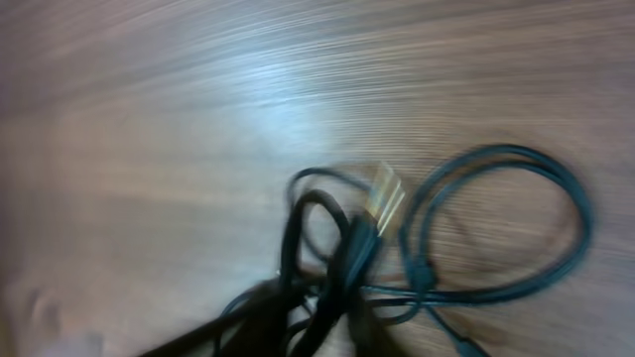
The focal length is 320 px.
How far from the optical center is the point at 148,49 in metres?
0.353

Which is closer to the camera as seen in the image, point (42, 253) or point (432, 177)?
point (432, 177)

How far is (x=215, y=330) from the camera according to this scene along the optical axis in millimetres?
372

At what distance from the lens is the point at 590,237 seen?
20.3 cm

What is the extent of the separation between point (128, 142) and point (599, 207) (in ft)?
1.490

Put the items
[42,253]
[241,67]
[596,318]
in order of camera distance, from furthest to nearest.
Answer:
1. [42,253]
2. [241,67]
3. [596,318]

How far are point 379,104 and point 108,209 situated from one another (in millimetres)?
389

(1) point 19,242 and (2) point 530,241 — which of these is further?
(1) point 19,242

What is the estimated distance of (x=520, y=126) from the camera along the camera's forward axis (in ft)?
0.691

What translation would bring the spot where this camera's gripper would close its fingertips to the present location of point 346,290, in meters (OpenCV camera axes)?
(0.028, 0.062, 0.183)

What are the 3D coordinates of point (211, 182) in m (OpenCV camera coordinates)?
(-0.108, 0.005, 0.341)

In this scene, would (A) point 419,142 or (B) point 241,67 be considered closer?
(A) point 419,142

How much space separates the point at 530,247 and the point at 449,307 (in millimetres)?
75

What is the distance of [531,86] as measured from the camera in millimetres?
205

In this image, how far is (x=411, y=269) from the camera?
259 millimetres

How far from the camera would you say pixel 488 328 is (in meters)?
0.239

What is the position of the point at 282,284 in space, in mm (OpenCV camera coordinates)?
(-32, 105, 319)

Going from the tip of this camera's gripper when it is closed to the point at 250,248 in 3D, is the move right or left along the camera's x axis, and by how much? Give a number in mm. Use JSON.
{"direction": "left", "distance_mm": 65}

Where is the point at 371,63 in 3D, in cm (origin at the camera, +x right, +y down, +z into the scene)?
(4.4, -8.8, 24.8)

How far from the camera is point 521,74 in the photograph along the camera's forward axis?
0.676 feet

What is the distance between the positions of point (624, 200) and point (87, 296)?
2.100ft

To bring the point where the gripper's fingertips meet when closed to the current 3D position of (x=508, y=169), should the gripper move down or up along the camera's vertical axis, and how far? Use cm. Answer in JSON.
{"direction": "up", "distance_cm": 4.1}

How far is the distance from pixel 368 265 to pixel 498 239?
101 millimetres

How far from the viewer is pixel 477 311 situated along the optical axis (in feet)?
0.791

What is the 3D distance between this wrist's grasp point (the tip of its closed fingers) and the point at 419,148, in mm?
176

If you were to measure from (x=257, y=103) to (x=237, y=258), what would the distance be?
0.162 meters

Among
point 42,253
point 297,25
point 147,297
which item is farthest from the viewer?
point 42,253
